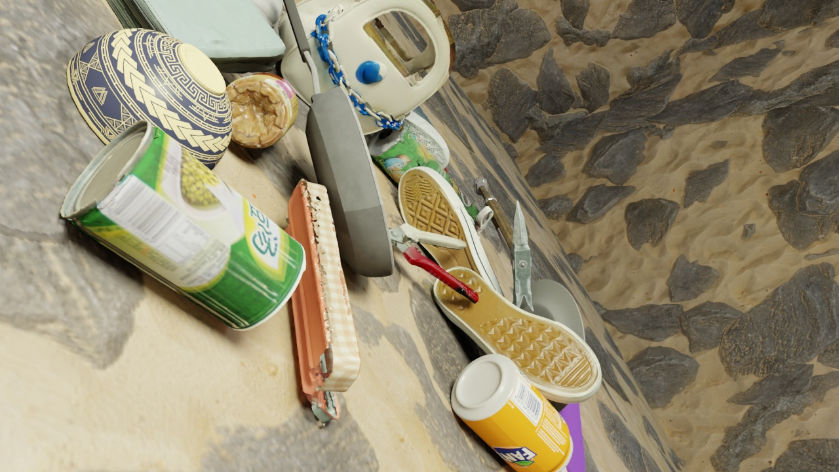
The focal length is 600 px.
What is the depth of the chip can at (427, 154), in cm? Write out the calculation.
Opposite edges: (420, 118), (473, 217)
True size across the line of sight ≈ 17.4 cm
Size in pixels = sqrt((473 - 420)^2 + (217 - 118)^2) = 112 px
Depth = focal length * true size / size in pixels = 600 * 17.4 / 112 = 93.2 cm
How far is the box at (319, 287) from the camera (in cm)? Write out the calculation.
Opposite edges: (305, 181), (337, 419)
True size across the line of sight ≈ 17.8 cm
Size in pixels = sqrt((337 - 305)^2 + (419 - 181)^2) = 240 px
Depth = focal length * true size / size in pixels = 600 * 17.8 / 240 = 44.5 cm
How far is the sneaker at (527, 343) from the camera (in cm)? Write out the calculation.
Opposite edges: (437, 279), (592, 395)
True size across the line of sight ≈ 23.8 cm
Size in pixels = sqrt((592 - 437)^2 + (395 - 279)^2) = 194 px
Depth = focal length * true size / size in pixels = 600 * 23.8 / 194 = 73.6 cm
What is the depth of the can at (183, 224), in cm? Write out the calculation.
Opposite edges: (91, 160), (289, 298)
True size across the line of sight ≈ 13.8 cm
Size in pixels = sqrt((289 - 91)^2 + (298 - 160)^2) = 241 px
Depth = focal length * true size / size in pixels = 600 * 13.8 / 241 = 34.4 cm
